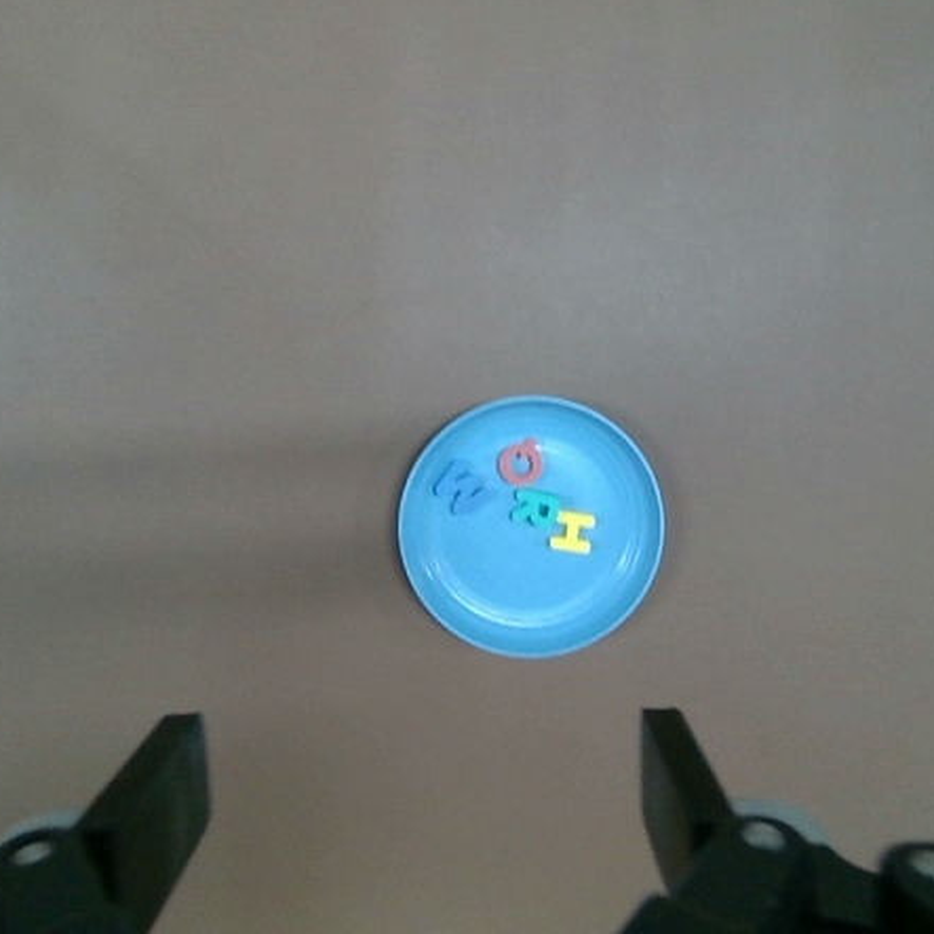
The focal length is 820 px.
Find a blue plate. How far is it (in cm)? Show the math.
Pixel: (532, 521)
Edges: (399, 527), (663, 527)
Apparent span = 663 - 399 = 264 px
Physical span ≈ 19.6 cm
Distance = focal length · physical span / apparent span = 820 · 19.6 / 264 = 60.9 cm
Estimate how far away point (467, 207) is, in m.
0.601
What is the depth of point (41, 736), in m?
0.640
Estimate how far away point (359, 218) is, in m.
0.601
